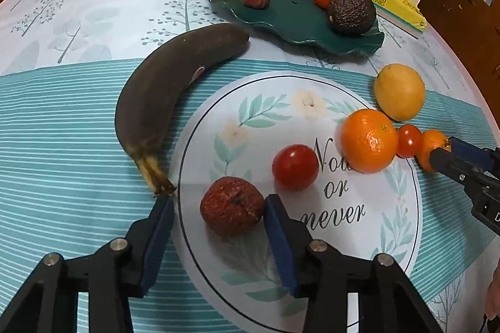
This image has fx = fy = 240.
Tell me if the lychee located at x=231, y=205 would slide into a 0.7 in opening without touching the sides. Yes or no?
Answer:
no
